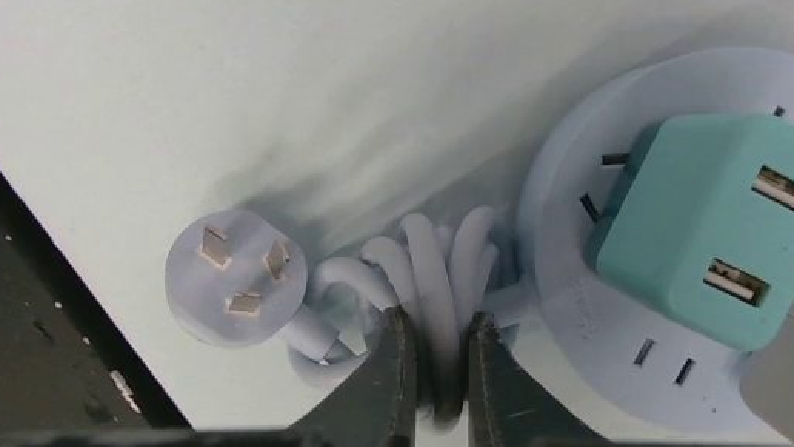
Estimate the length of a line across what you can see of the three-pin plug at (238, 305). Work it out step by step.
Actual span ≈ 3.3 cm
Opposite edges: (187, 330), (306, 273)
Apparent span = √((306 − 187)² + (330 − 273)²) = 132 px
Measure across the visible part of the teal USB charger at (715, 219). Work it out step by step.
Actual span ≈ 4.0 cm
Opposite edges: (664, 316), (771, 116)
Apparent span = √((771 − 664)² + (316 − 116)²) = 227 px
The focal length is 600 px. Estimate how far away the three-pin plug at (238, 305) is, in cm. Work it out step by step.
Distance from the camera = focal length × actual span / apparent span = 600 × 3.3 / 132 = 15.0 cm
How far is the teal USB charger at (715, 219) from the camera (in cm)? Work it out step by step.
Distance from the camera = focal length × actual span / apparent span = 600 × 4.0 / 227 = 10.6 cm
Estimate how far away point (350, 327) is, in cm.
18.9
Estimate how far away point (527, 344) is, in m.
0.191
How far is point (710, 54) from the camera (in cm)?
14.8
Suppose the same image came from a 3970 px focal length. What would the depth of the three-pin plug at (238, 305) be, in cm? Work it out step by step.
Distance from the camera = focal length × actual span / apparent span = 3970 × 3.3 / 132 = 99.2 cm
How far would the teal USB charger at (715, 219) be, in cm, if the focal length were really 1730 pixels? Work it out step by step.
Distance from the camera = focal length × actual span / apparent span = 1730 × 4.0 / 227 = 30.5 cm
